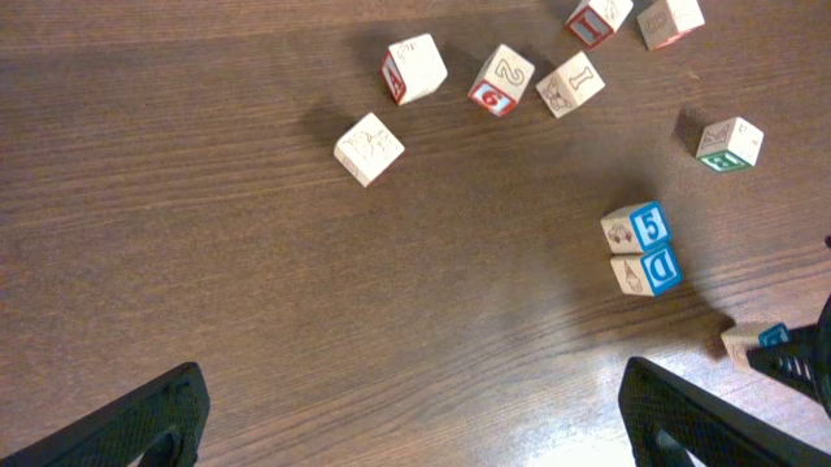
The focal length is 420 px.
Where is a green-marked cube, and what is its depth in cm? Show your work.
Position in the image: (731, 138)
Opposite edges: (721, 171), (739, 118)
Size in the image = sqrt((739 - 721)^2 + (171 - 118)^2) = 56 px
True size ≈ 4.4 cm
Distance from the camera = focal length * true size / size in the image = 420 * 4.4 / 56 = 33.0 cm
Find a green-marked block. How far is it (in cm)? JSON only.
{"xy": [722, 161], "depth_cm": 35.0}
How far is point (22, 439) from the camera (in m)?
0.227
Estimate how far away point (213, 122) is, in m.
0.265
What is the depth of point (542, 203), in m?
0.321
